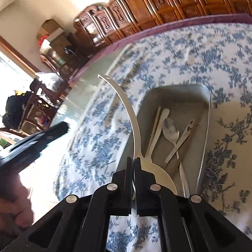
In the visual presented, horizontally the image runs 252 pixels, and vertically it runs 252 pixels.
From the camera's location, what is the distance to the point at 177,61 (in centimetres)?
32.9

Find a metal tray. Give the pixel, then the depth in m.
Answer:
[176, 92], 0.227 m

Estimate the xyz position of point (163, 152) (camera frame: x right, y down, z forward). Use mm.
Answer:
(65, 47, 220)

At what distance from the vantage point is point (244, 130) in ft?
0.481

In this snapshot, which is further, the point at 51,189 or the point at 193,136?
the point at 51,189

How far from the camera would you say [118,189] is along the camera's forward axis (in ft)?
0.245

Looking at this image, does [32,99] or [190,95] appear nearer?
[190,95]

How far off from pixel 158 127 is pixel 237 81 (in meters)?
0.209

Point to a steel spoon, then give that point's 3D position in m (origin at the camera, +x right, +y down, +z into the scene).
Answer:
(170, 131), at (0.079, 0.009, 0.219)

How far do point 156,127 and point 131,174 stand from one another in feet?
0.551

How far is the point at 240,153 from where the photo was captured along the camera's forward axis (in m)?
0.137

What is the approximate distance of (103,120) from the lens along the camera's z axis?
0.372 meters

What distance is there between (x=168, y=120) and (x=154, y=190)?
0.583 feet

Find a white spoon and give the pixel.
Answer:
(127, 105)

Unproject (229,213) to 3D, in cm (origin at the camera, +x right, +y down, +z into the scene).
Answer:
(14.1, 12.1, 10.5)

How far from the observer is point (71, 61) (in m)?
1.533

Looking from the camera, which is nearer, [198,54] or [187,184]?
[187,184]

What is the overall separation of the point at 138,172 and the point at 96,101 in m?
0.414

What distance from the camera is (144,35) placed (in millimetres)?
955

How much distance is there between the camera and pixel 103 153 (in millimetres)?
310
